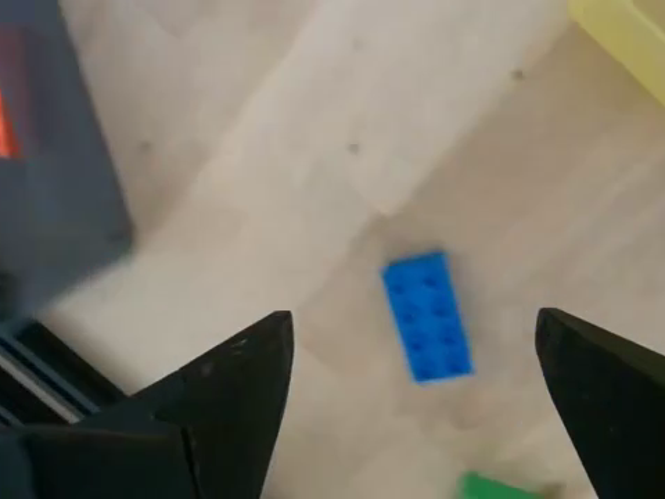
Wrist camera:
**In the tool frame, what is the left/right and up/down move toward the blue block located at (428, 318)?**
1.9 centimetres to the right, 5.2 centimetres down.

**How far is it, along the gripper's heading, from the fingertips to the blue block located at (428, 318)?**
Around 10.3 centimetres.

